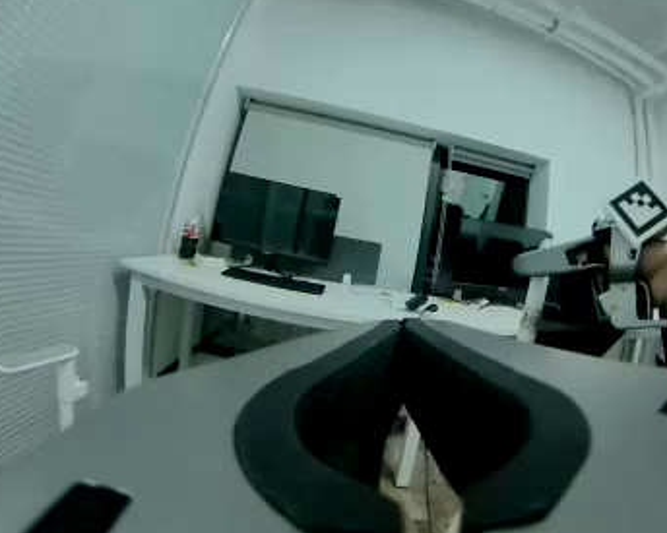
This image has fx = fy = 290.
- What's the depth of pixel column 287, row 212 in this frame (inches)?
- Roughly 57.7 inches.
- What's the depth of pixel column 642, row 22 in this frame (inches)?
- Roughly 38.8 inches.
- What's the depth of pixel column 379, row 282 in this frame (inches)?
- Roughly 71.2 inches.
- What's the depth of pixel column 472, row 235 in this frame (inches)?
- Roughly 54.6 inches.
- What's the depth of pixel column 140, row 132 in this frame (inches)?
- Roughly 39.1 inches.
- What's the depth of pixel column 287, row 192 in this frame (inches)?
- Roughly 57.0 inches.
